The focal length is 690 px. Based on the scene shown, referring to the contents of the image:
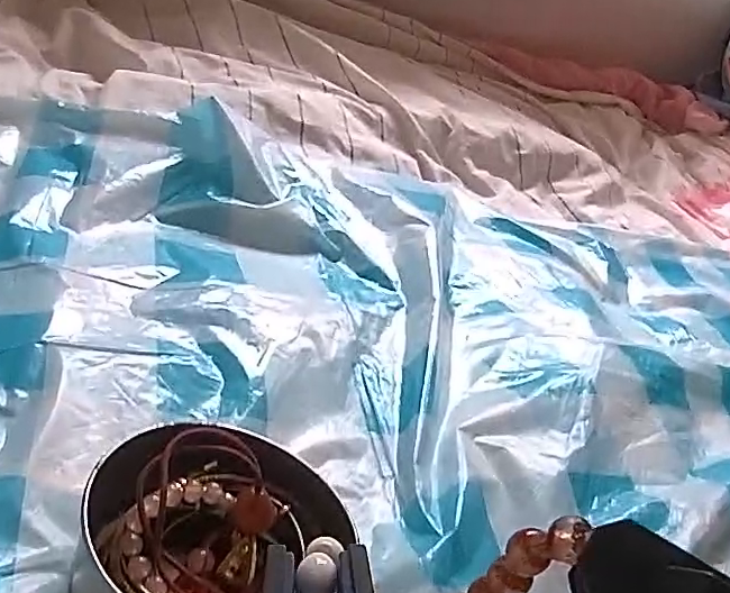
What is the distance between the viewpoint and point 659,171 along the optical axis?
1.028 m

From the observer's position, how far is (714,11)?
4.133 ft

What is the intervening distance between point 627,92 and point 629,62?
4.17 inches

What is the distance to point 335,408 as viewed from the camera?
1.180ft

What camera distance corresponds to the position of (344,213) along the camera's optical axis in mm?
547

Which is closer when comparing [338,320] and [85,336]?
[85,336]

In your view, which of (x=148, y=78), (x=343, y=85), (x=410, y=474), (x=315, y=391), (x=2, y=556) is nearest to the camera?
(x=2, y=556)

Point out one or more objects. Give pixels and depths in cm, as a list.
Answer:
- striped quilt (129,10): 83.6 cm

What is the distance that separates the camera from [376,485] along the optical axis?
0.325 m

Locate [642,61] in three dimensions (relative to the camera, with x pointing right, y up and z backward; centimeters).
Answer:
(56.2, 48.7, -126.9)

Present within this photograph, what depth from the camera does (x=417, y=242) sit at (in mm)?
520

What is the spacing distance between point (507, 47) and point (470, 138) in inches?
18.18

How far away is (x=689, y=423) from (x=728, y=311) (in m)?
0.289

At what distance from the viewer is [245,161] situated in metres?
0.522

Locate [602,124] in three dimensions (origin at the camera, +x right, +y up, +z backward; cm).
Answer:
(40.7, 30.3, -111.9)

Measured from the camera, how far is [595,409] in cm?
40.1

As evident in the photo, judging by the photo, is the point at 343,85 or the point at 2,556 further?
the point at 343,85

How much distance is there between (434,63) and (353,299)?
0.748 meters
